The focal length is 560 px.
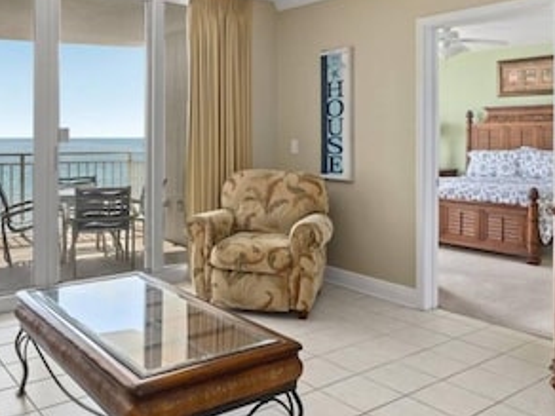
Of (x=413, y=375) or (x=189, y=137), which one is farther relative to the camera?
(x=189, y=137)

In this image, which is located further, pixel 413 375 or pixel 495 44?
pixel 495 44

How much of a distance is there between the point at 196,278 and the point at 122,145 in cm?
122

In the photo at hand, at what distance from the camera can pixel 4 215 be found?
3.97 metres

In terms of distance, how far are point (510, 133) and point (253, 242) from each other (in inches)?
188

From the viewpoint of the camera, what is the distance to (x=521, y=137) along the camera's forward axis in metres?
7.38

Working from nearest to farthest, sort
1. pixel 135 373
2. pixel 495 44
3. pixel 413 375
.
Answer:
pixel 135 373, pixel 413 375, pixel 495 44

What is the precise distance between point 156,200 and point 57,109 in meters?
1.12

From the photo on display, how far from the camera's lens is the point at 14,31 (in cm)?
374

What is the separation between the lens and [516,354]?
11.6ft

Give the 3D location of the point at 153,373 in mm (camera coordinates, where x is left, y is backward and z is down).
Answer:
(412, -1856, 526)

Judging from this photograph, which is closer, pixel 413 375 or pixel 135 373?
pixel 135 373

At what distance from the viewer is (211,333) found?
7.50 feet

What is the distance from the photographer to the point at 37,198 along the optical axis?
3.97 m

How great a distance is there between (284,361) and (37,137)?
2.73m

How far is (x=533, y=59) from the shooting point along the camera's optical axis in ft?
23.8

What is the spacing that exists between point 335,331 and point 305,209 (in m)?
1.05

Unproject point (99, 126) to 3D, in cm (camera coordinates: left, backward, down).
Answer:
(141, -423, -65)

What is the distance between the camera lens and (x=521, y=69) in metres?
7.38

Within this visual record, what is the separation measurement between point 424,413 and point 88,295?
167cm

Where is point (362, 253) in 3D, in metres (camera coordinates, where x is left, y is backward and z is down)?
(-0.66, -4.69, 0.34)

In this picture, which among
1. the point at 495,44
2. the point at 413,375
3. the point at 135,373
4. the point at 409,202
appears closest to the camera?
the point at 135,373

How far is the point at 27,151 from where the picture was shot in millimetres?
3890
